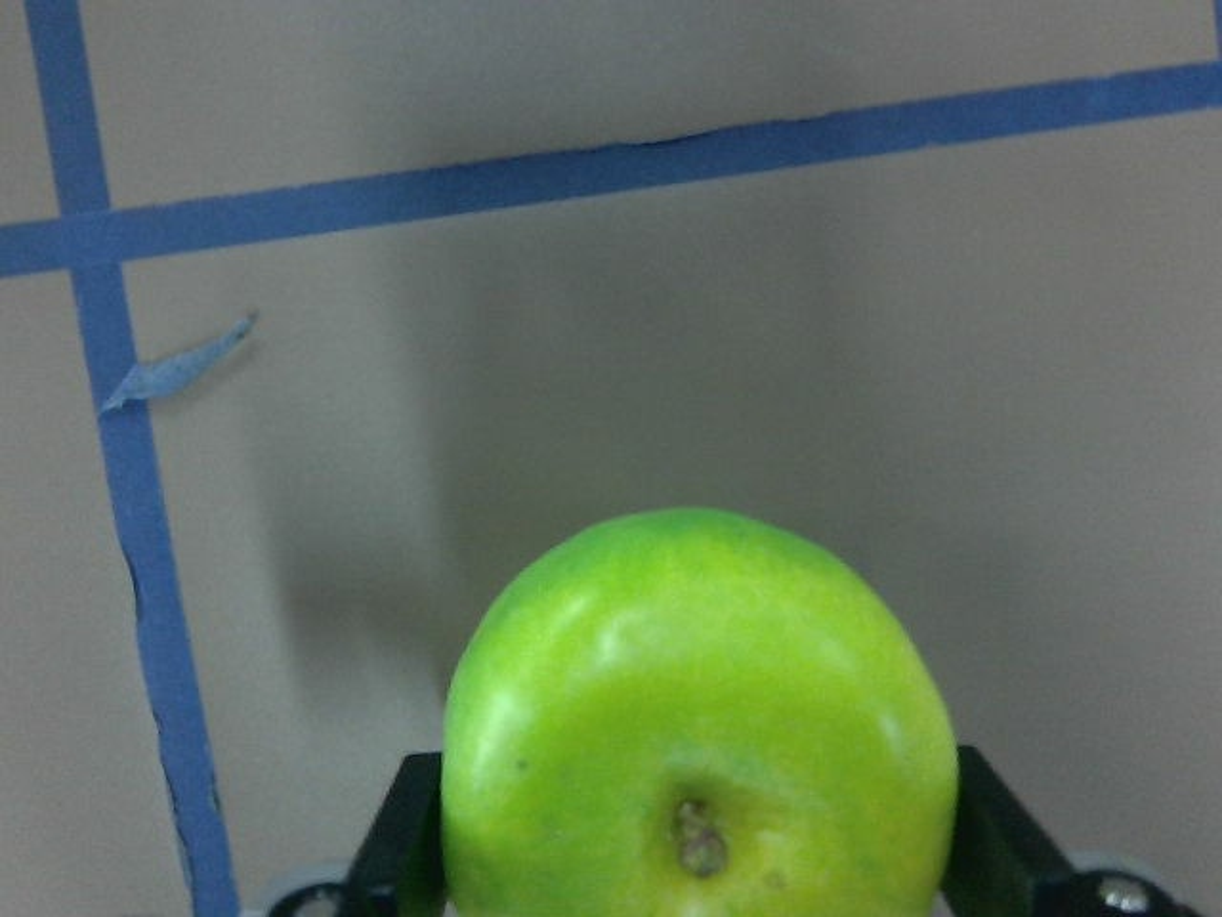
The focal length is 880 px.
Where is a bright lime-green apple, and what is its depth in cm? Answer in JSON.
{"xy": [697, 726], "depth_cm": 13.2}
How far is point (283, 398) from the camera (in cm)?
17.9
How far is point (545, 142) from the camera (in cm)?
18.0
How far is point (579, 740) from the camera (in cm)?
13.1
